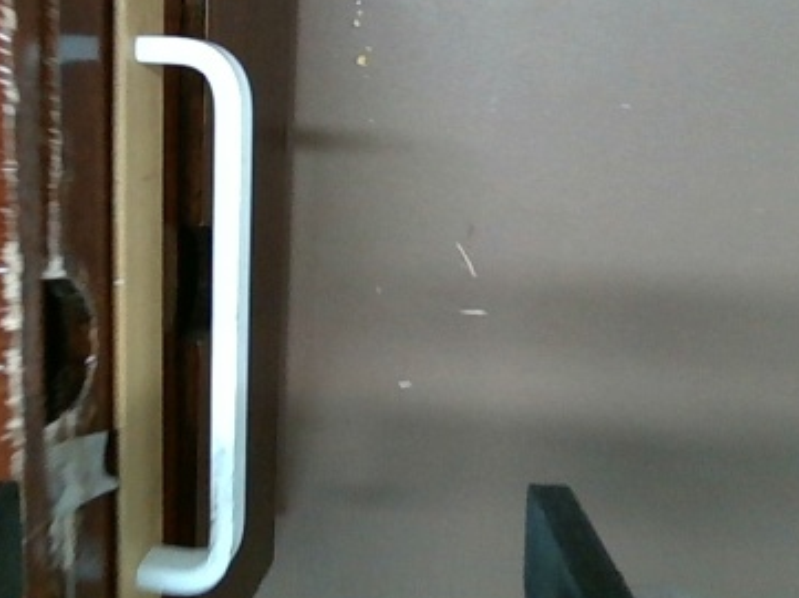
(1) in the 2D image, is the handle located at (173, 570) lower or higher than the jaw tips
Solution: lower
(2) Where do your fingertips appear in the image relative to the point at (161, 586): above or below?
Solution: above
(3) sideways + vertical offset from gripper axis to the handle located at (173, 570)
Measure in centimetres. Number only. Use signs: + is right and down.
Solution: -3.5, 5.8
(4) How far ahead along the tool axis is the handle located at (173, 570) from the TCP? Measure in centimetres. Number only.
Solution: 7.8
